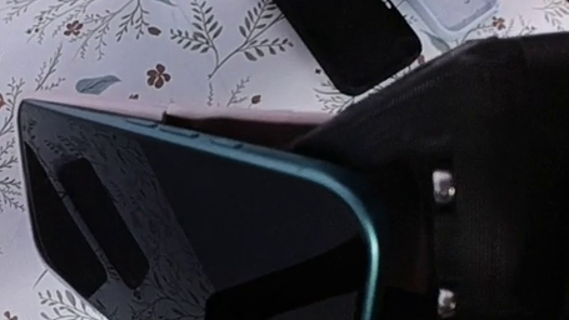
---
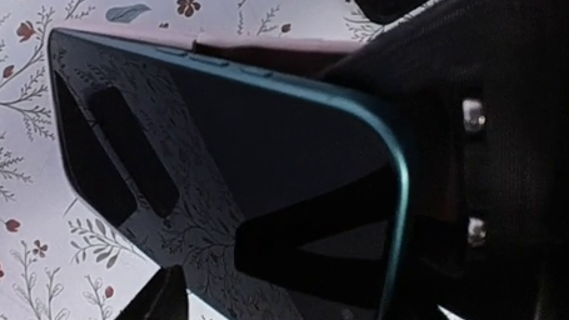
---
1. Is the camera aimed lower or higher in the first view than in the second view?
higher
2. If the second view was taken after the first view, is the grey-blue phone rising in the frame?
yes
